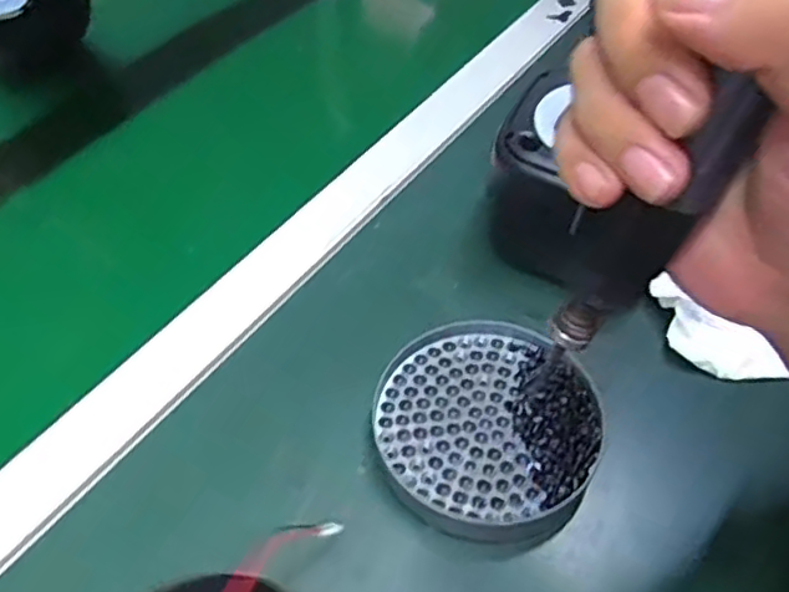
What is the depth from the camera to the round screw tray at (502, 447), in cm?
40.3
